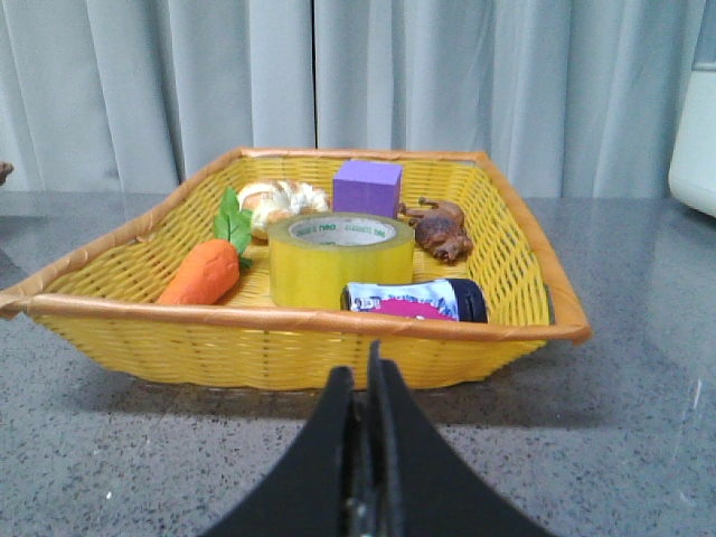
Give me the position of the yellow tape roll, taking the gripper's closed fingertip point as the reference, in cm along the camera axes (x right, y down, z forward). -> -2.6, -3.4, 24.7
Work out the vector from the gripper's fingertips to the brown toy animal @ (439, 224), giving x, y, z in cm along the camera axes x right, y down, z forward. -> 7.2, -5.9, 36.9
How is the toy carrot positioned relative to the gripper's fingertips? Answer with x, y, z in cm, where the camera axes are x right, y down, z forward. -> -10.6, -2.1, 27.6
